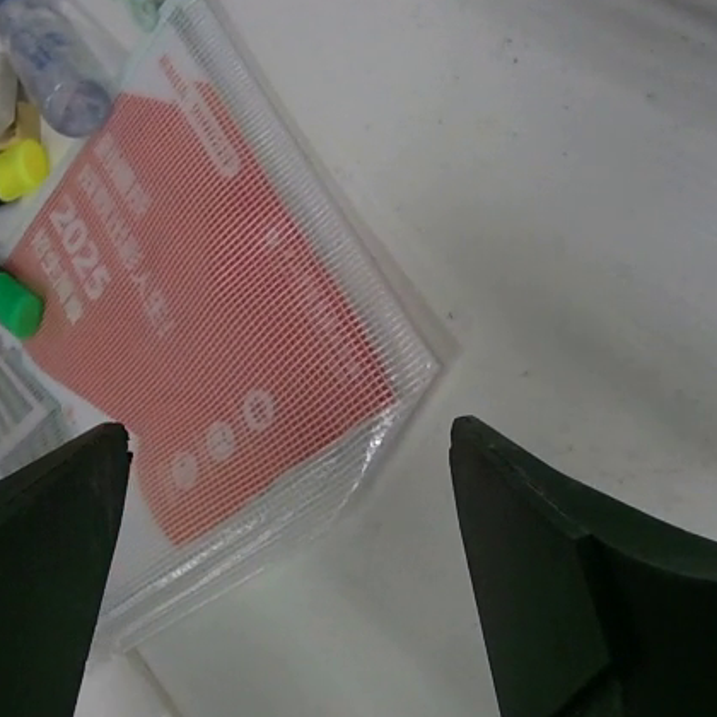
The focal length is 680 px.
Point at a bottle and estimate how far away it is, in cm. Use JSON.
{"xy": [60, 74], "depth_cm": 32.7}
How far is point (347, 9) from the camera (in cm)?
25.7
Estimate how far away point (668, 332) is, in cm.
19.8
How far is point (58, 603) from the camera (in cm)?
10.8
